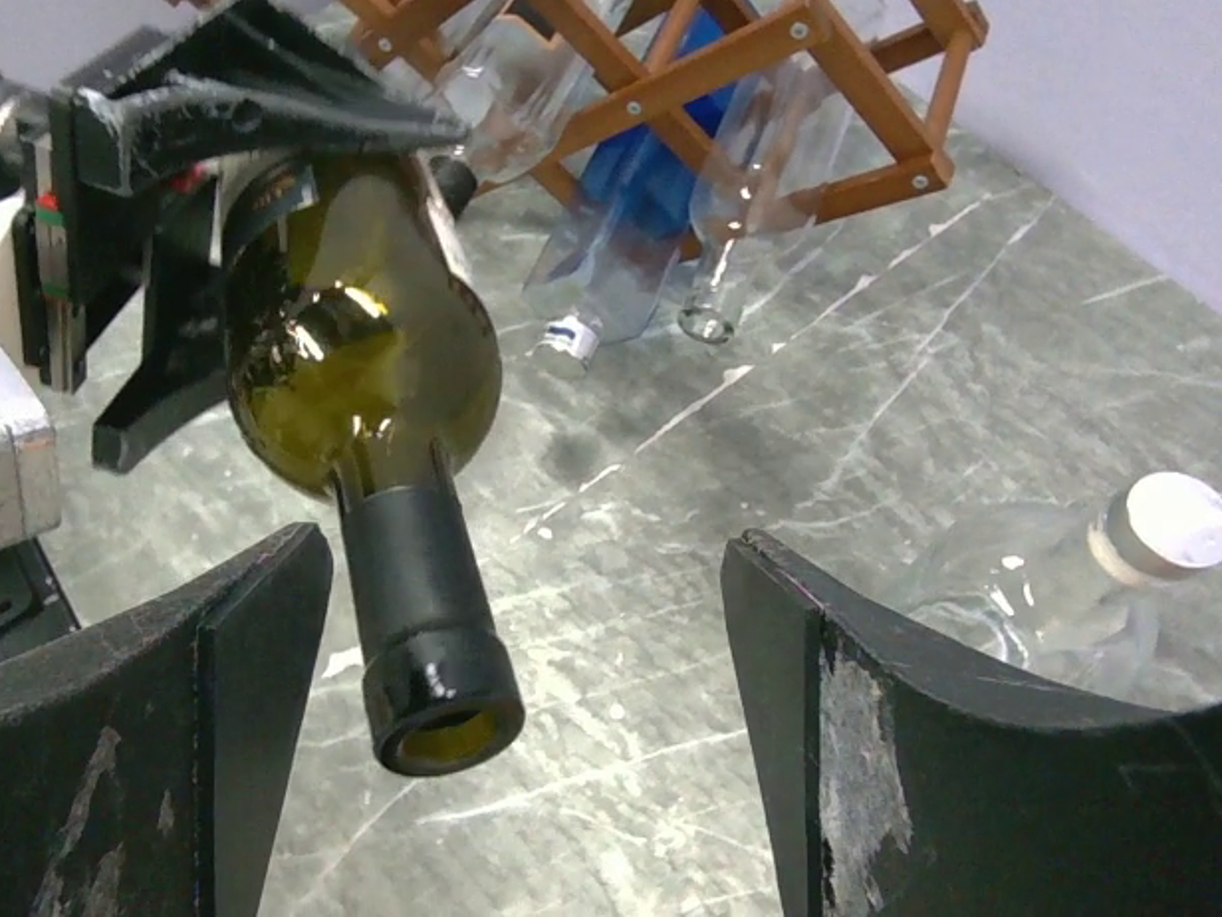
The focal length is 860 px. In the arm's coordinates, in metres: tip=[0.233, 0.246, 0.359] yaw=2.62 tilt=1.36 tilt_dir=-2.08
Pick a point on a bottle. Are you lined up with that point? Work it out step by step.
Bottle: pixel (366, 366)
Spot straight below the gripper: (572, 781)
Offset right in the picture ≈ -0.041 m
Offset up in the picture ≈ 0.057 m
Picture right, in the arm's axes = (cos(yaw), sin(yaw)) = (cos(2.62), sin(2.62)) = (-0.867, 0.498)
Picture up, in the arm's axes = (-sin(yaw), cos(yaw)) = (-0.498, -0.867)
Move = offset right × picture right + offset up × picture up = -0.041 × (-0.867, 0.498) + 0.057 × (-0.498, -0.867) = (0.007, -0.070) m
Goal = tip + move = (0.233, 0.246) + (0.007, -0.070) = (0.240, 0.176) m
Length of the move = √(0.007² + (-0.070)²) = 0.070 m
Lined up (within 0.02 m)? 0.070 ≥ 0.02, so no
